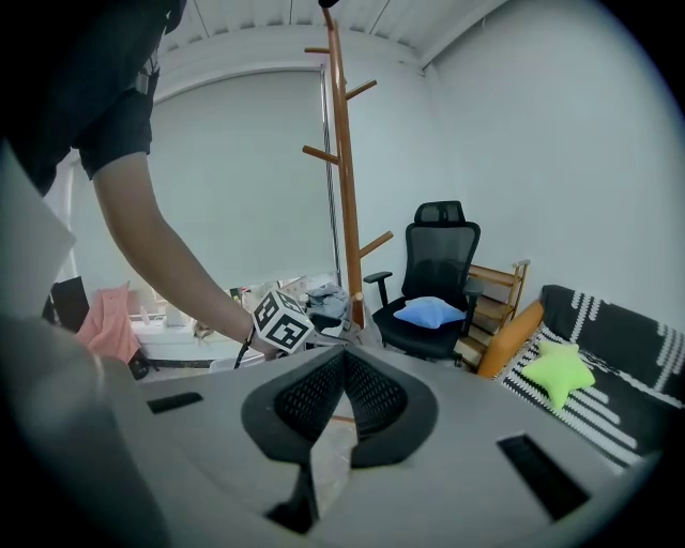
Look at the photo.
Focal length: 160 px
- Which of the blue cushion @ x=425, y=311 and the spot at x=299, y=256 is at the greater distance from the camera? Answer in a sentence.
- Measured from the camera, the farther of the blue cushion @ x=425, y=311 and the spot at x=299, y=256 is the spot at x=299, y=256.
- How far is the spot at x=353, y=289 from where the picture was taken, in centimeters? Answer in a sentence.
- The spot at x=353, y=289 has a depth from the camera of 39.4 cm.
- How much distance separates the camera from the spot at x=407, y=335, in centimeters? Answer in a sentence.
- The spot at x=407, y=335 has a depth from the camera of 85.2 cm.
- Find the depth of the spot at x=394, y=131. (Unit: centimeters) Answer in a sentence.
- The distance between the lens and the spot at x=394, y=131 is 109.0 cm.
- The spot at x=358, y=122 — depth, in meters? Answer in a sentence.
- The spot at x=358, y=122 sits 1.003 m from the camera.
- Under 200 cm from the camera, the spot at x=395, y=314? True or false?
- true
